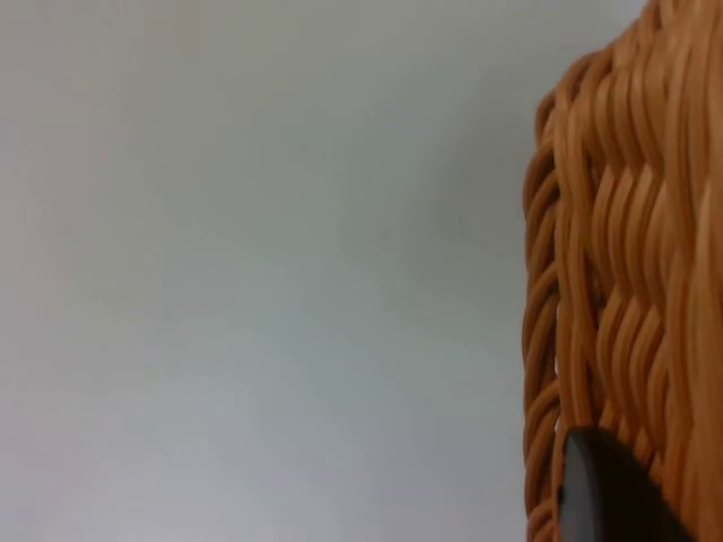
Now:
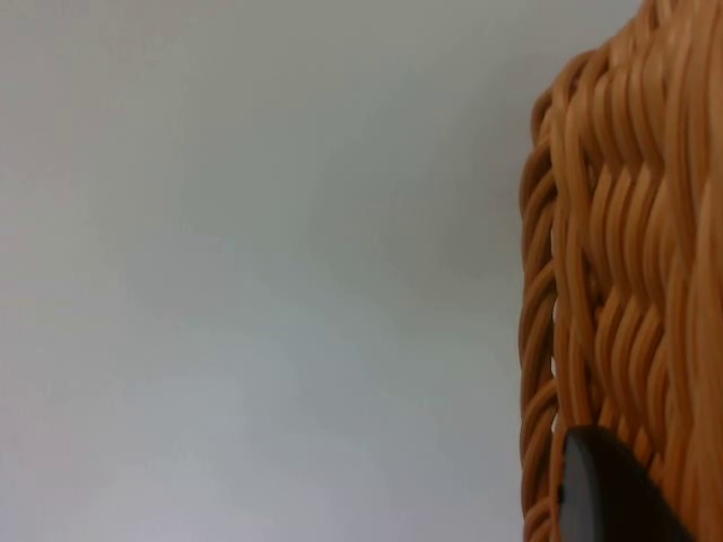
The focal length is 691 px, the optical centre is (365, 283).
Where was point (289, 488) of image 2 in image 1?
[235, 447]
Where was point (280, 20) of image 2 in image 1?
[167, 25]
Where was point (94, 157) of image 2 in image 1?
[9, 167]
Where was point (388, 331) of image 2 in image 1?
[309, 295]
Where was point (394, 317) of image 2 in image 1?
[314, 282]
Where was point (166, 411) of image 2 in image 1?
[108, 389]
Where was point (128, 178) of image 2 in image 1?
[43, 183]
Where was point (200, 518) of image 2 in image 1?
[153, 483]
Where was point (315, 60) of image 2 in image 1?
[205, 57]
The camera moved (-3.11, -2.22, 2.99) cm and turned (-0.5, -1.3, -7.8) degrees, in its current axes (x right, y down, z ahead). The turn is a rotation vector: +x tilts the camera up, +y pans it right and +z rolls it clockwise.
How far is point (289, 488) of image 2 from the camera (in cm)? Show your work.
Same point in image 1: (235, 447)
Lens distortion: small
With the camera's turn undone = (235, 447) rotated by (0.5, 1.3, 7.8) degrees = (231, 422)
Disparity in y = 422 - 488 = -66 px
Pixels from centre = 422 - 283 = 139 px
Depth = (focal length * move down - pixels from centre * move ahead) / disparity = (691 * (-2.22) - 139 * 2.99) / (-66) = (-1534.02 - 415.61) / (-66) = -1949.63 / (-66) = 29.5 cm
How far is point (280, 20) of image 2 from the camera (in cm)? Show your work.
Same point in image 1: (167, 25)
Lens distortion: small
With the camera's turn undone = (167, 25) rotated by (0.5, 1.3, 7.8) degrees = (220, -4)
Disparity in x = 220 - 280 = -60 px
Pixels from centre = 220 - 365 = -145 px
Depth = (focal length * move right - pixels from centre * move ahead) / disparity = (691 * (-3.11) - (-145) * 2.99) / (-60) = (-2149.01 - (-433.55)) / (-60) = -1715.46 / (-60) = 28.6 cm
